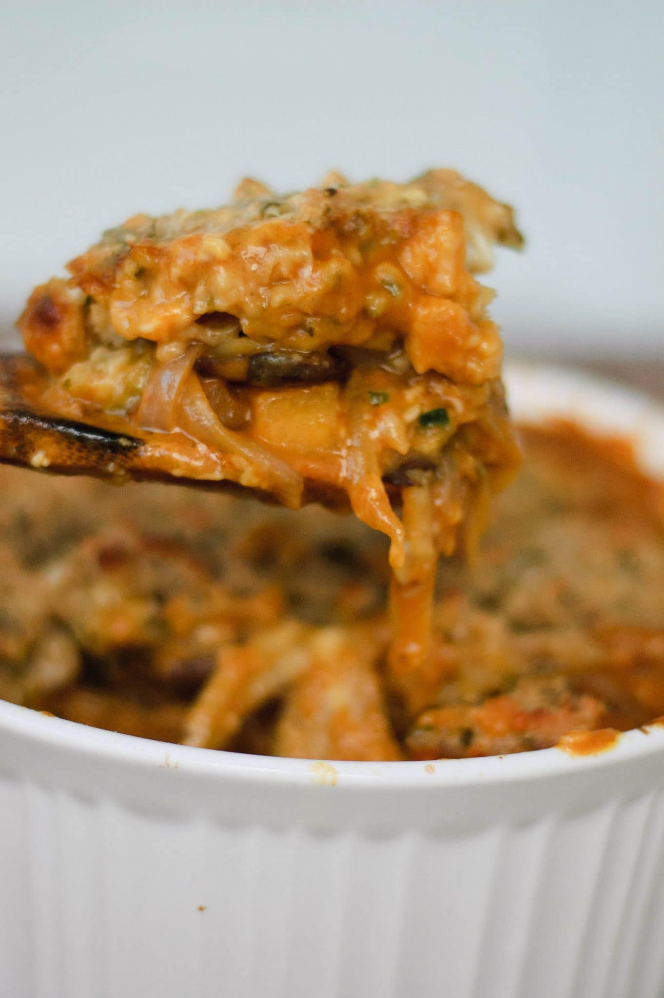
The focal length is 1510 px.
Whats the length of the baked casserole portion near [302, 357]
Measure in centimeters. 9.0 centimeters.
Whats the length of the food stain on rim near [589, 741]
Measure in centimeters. 1.1 centimeters.
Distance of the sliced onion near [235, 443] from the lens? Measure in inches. 10.9 inches.
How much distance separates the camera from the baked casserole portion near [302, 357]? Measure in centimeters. 27.7 centimeters.
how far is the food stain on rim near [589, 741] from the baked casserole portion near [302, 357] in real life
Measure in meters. 0.086 meters.
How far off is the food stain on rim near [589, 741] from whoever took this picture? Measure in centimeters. 26.3 centimeters.
